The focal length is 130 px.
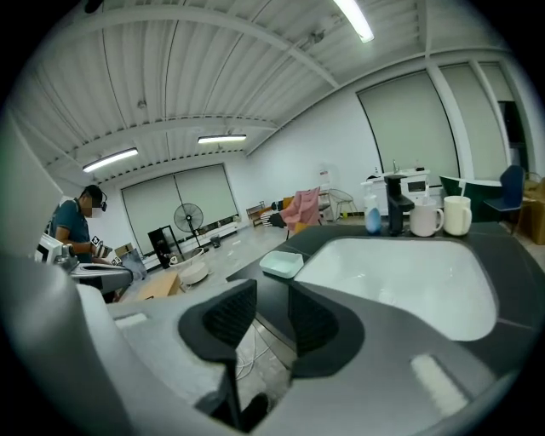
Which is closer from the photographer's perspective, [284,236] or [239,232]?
[284,236]

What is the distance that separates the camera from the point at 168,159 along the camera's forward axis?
2.991m

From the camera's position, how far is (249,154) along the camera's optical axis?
467.3 cm

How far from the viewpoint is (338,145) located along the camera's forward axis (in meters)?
2.393

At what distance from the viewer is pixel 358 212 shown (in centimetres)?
253.3

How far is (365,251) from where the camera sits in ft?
1.026

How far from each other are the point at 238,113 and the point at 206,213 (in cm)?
312.5

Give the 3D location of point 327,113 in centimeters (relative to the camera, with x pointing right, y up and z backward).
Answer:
(117.8, 233.1, -227.6)

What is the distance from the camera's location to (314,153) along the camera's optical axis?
2856 millimetres

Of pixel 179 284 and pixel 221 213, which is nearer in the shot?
pixel 179 284

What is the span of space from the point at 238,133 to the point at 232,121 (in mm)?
883

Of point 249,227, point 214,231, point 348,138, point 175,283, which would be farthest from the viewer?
point 249,227

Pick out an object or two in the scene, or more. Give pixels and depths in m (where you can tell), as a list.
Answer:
- person (77, 226)
- dish (282, 264): 0.369 m

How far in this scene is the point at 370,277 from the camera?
228 mm

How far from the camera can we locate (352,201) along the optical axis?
247.0 cm

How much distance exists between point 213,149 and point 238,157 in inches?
42.15

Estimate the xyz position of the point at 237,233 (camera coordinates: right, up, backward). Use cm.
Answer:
(-126.8, -52.7, -425.8)

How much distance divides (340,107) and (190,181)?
14.929 feet
